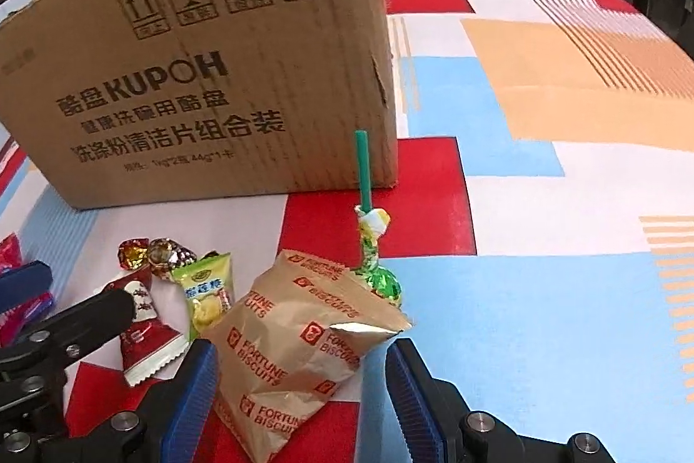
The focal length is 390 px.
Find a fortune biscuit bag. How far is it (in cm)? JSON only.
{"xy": [297, 357], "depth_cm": 12.3}
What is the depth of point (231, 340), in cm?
13.4
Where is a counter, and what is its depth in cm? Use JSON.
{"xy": [578, 313], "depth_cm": 13.3}
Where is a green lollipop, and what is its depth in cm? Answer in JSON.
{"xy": [375, 273], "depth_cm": 14.4}
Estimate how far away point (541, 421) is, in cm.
11.4
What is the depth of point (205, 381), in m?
0.105
